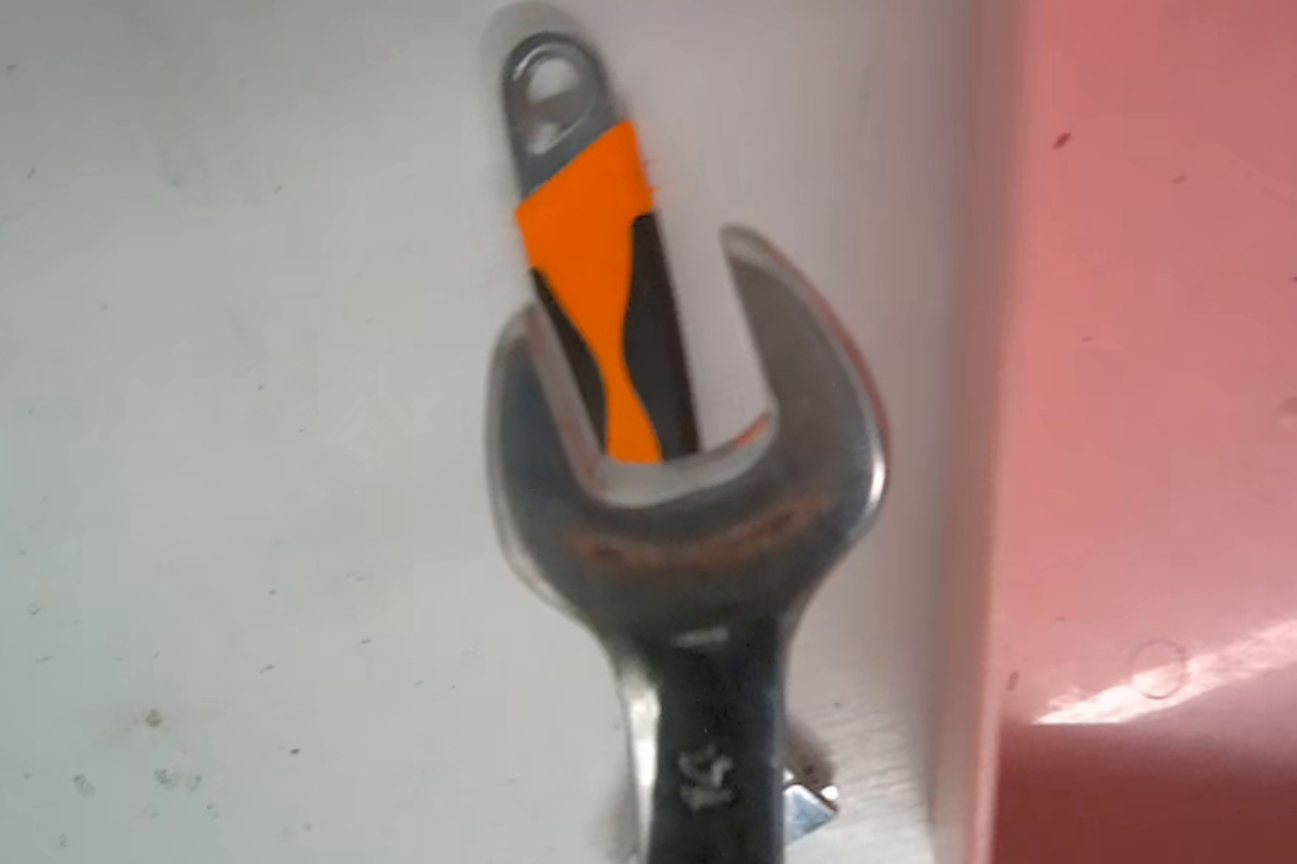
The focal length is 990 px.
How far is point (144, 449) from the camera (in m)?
0.230
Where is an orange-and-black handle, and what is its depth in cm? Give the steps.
Location: (582, 169)
Edge pixels: (530, 265), (658, 233)
Apparent size = sqrt((658 - 530)^2 + (265 - 233)^2) = 132 px
True size: about 2.6 cm
Distance from the camera = focal length * true size / apparent size = 990 * 2.6 / 132 = 19.5 cm
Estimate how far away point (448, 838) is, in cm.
24.7
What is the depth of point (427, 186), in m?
0.212
